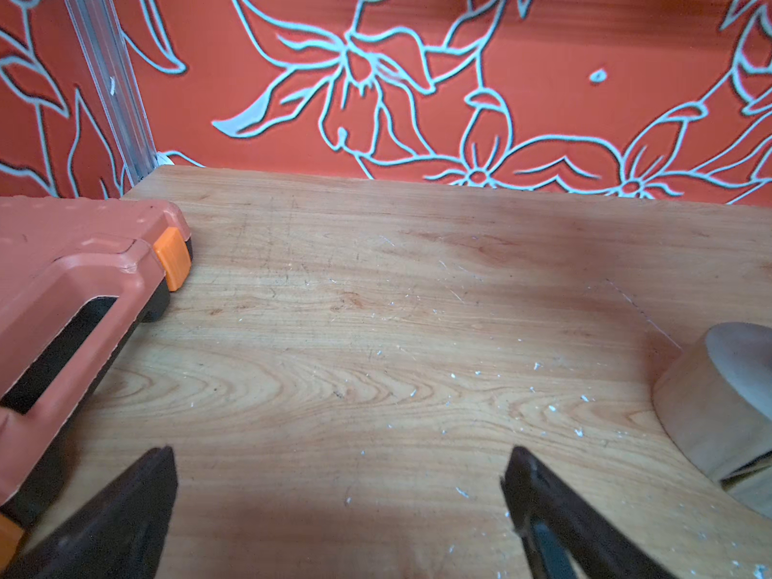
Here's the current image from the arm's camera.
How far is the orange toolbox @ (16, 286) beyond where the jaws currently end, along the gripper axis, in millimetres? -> Estimated 108 mm.
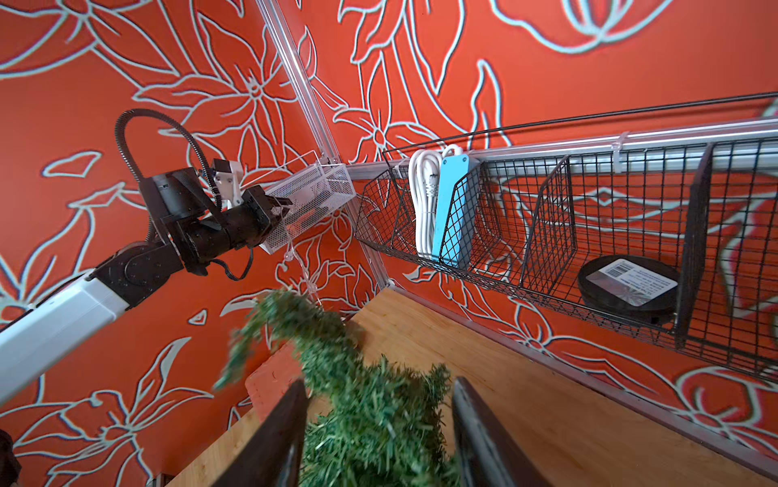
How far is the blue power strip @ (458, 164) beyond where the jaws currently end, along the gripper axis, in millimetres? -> Estimated 341 mm.
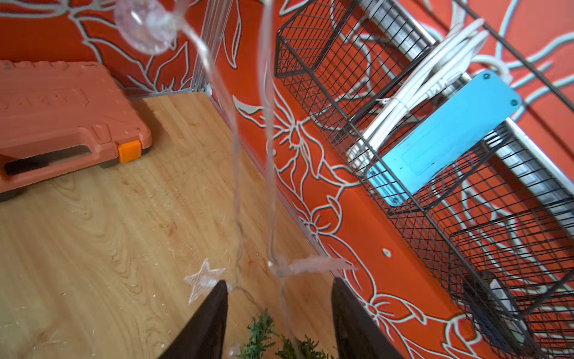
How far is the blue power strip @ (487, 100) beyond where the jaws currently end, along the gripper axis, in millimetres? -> Estimated 157 mm.
